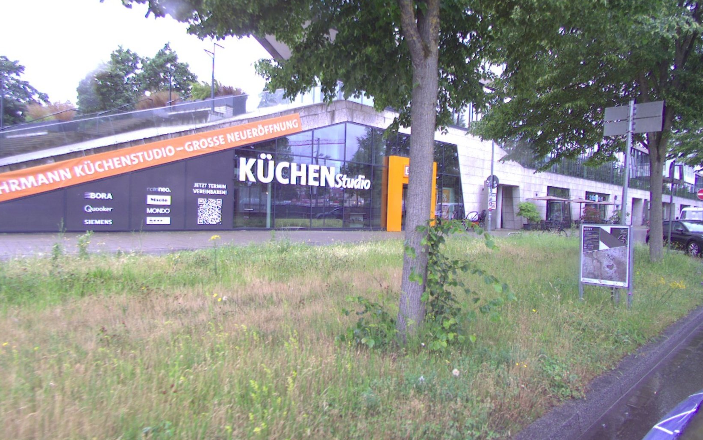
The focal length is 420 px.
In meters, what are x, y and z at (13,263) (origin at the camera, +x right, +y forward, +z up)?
(-5.46, 6.54, -0.67)

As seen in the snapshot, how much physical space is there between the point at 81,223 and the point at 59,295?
10483 millimetres

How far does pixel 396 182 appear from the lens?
2344 centimetres

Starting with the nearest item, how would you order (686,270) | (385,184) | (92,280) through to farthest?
(92,280)
(686,270)
(385,184)

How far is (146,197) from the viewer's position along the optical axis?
15.2 m

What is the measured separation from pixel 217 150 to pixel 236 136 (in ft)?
3.34

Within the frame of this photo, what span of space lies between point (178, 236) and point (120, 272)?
8447mm

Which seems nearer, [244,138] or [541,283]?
[541,283]

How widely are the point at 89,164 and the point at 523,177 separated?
31030 mm

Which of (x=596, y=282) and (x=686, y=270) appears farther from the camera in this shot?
(x=686, y=270)

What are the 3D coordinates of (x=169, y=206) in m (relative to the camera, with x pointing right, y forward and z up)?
(-6.92, 15.76, 0.47)

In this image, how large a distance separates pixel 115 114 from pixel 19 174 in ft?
11.9

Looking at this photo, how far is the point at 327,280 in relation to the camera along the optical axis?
6943 mm

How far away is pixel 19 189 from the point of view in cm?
1270

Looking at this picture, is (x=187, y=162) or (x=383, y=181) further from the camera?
(x=383, y=181)

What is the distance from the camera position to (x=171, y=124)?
65.1 feet

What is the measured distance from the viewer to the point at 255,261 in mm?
8125

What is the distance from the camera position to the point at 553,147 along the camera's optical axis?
14.3 metres

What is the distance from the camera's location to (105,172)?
46.8ft

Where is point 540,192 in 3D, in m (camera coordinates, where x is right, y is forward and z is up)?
(16.22, 37.51, 2.30)

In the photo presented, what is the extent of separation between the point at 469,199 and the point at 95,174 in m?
22.8

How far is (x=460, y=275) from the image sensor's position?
781cm

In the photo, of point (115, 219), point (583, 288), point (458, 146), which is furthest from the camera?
point (458, 146)
